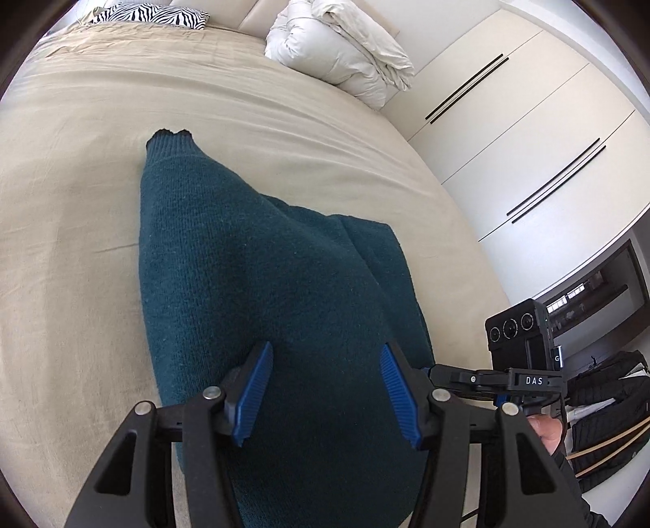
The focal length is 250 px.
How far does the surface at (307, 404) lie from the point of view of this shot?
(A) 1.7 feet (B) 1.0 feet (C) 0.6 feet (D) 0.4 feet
(D)

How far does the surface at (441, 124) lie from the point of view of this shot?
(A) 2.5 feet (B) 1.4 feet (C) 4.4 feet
(C)

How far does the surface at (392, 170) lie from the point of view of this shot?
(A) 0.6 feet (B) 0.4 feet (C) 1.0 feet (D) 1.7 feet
(D)

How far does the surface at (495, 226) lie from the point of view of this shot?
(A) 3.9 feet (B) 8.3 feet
(A)

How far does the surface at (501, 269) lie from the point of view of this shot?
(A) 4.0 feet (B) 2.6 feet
(A)

